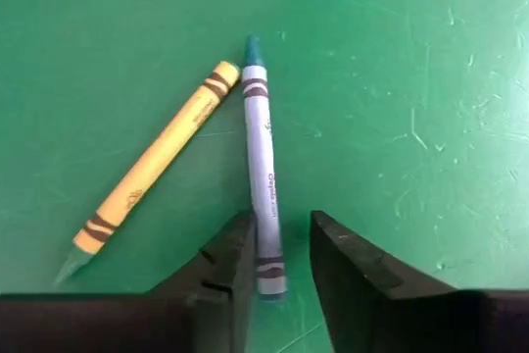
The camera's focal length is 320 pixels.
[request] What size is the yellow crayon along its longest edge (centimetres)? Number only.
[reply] 7.8
